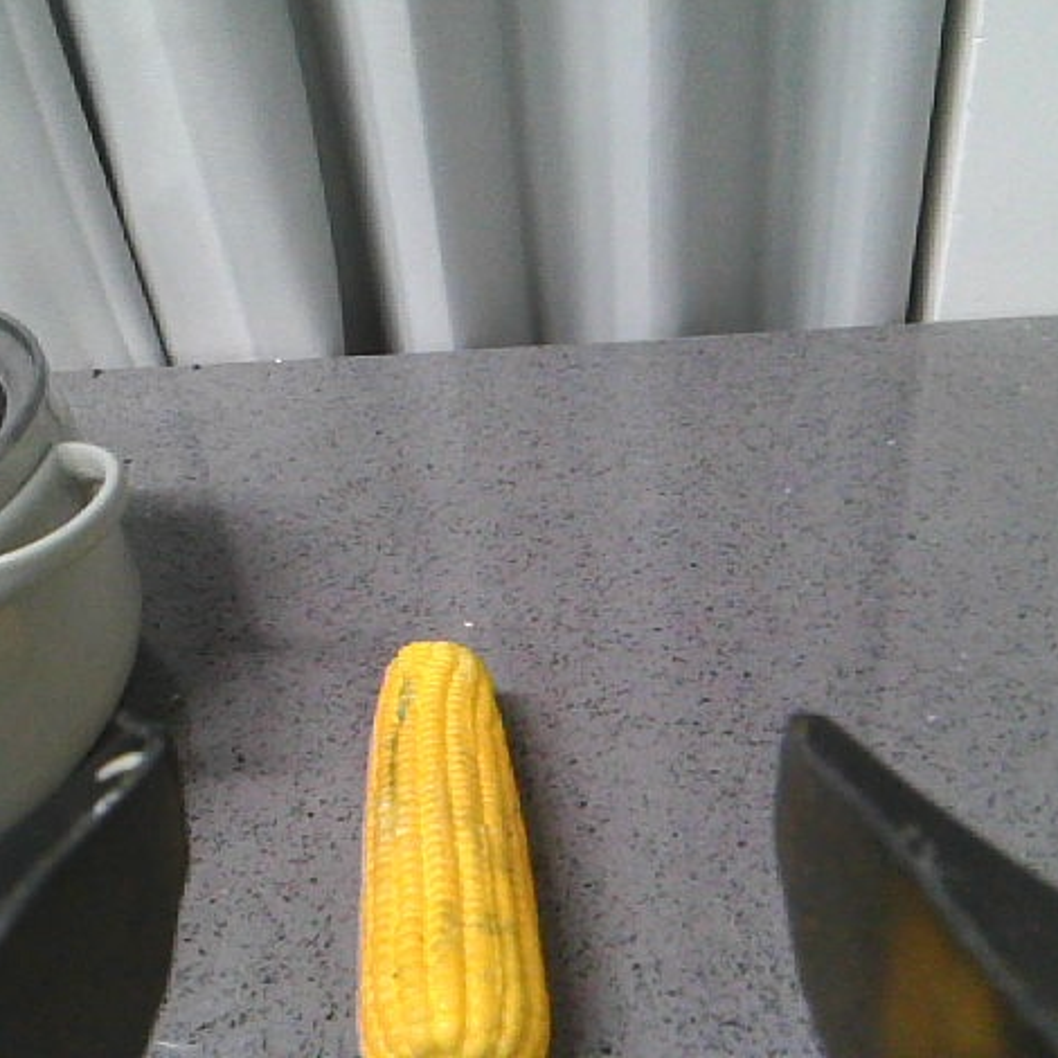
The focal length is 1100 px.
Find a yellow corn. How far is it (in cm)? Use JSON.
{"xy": [453, 973], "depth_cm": 27.2}
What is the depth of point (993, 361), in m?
0.586
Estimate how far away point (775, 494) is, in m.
0.508
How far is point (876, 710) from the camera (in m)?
0.394
